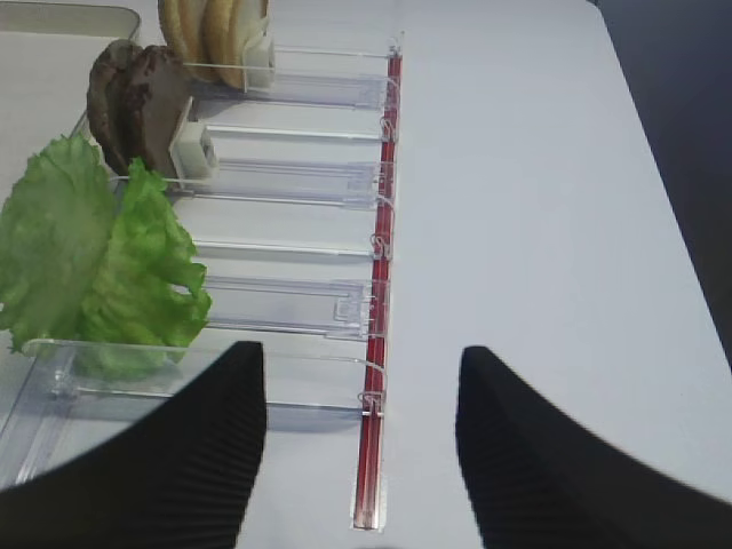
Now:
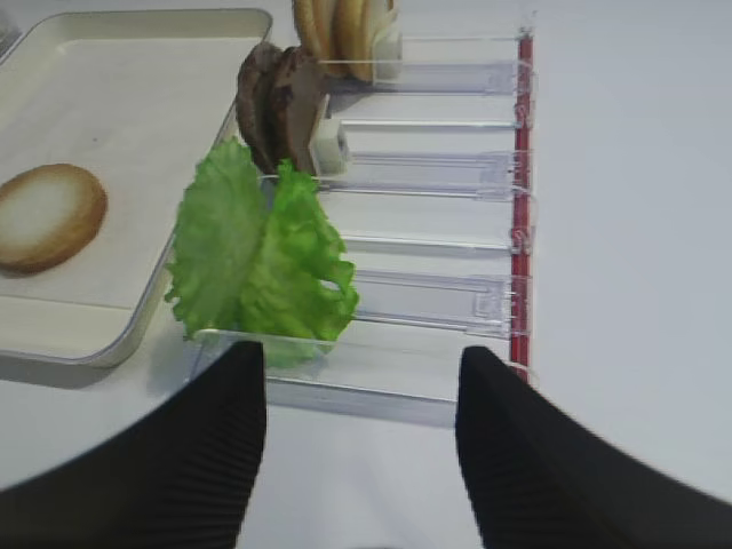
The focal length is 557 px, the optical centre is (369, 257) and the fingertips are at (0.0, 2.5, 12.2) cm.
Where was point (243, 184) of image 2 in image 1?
[88, 183]
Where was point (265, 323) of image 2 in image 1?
[110, 331]
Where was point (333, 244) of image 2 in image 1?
[183, 245]
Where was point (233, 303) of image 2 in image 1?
[74, 311]
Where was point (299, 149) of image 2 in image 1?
[157, 151]
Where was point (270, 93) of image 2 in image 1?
[125, 90]
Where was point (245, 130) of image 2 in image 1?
[96, 129]
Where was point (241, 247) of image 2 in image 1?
[84, 250]
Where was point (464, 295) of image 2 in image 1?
[326, 300]
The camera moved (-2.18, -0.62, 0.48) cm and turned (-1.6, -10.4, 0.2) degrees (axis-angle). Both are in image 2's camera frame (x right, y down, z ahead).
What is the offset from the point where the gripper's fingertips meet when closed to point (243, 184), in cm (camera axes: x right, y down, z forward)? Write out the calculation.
Match in image 1: (88, 183)
Lens distortion: small
Corrected for the turn = (88, 183) rotated by (1.6, 10.4, -0.2) degrees = (204, 174)
Shift in x = 204 - 243 = -39 px
Pixels from centre = 204 - 369 = -165 px
Depth = (focal length * move right - pixels from centre * move ahead) / shift = (557 * (-2.18) - (-165) * 0.48) / (-39) = (-1214.26 - (-79.2)) / (-39) = -1135.06 / (-39) = 29.1 cm
Right of the camera = (x - centre x) * depth / focal length = (243 - 369) * 29.1 / 557 = -6.6 cm
Down from the camera = (y - centre y) * depth / focal length = (184 - 257) * 29.1 / 557 = -3.8 cm
From the fingertips = (right, down, depth) - fingertips = (-6.6, -3.8, 29.1) - (0.0, 2.5, 12.2) = (-6.6, -6.3, 16.9) cm
Is that point where the fingertips would close? no
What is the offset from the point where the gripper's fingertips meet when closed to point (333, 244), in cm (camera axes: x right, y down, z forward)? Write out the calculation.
Match in image 1: (183, 245)
Lens distortion: small
Corrected for the turn = (183, 245) rotated by (1.6, 10.4, -0.2) degrees = (290, 231)
Shift in x = 290 - 333 = -43 px
Pixels from centre = 290 - 369 = -79 px
Depth = (focal length * move right - pixels from centre * move ahead) / shift = (557 * (-2.18) - (-79) * 0.48) / (-43) = (-1214.26 - (-37.92)) / (-43) = -1176.34 / (-43) = 27.4 cm
Right of the camera = (x - centre x) * depth / focal length = (333 - 369) * 27.4 / 557 = -1.8 cm
Down from the camera = (y - centre y) * depth / focal length = (244 - 257) * 27.4 / 557 = -0.6 cm
From the fingertips = (right, down, depth) - fingertips = (-1.8, -0.6, 27.4) - (0.0, 2.5, 12.2) = (-1.8, -3.1, 15.2) cm
Is that point where the fingertips would close? no
